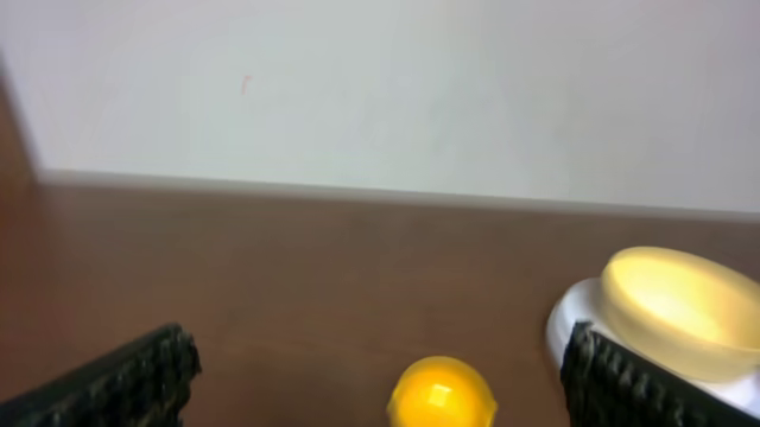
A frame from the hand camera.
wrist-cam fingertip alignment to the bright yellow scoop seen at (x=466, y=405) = 5.9 cm to the right, 17.1 cm down
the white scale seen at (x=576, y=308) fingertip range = 29.1 cm
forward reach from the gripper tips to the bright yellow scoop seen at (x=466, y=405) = 11.5 cm
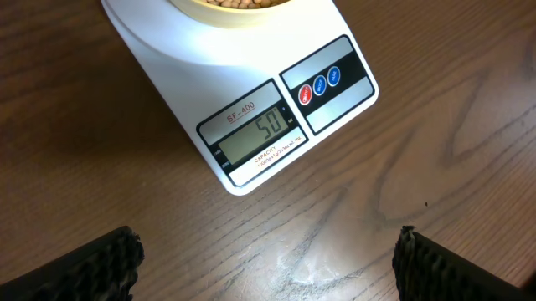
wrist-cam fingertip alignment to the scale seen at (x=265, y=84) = 0.3 cm to the left, 2.8 cm up
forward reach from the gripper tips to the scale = 12.7 cm
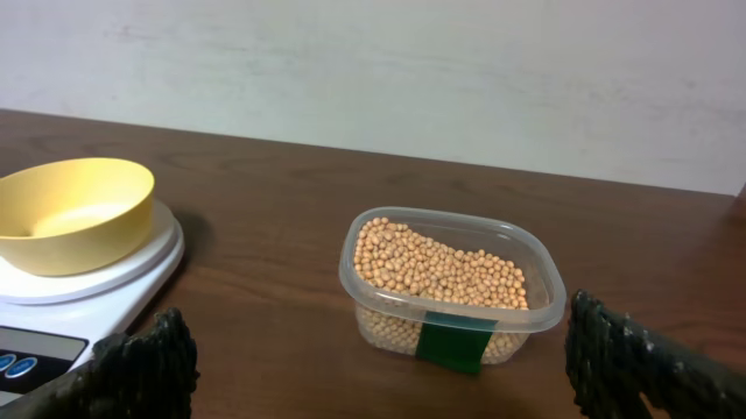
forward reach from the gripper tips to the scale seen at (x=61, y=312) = 14.0 cm
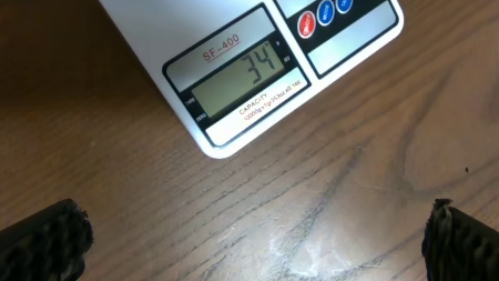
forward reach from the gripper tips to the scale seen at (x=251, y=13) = 12.6 cm
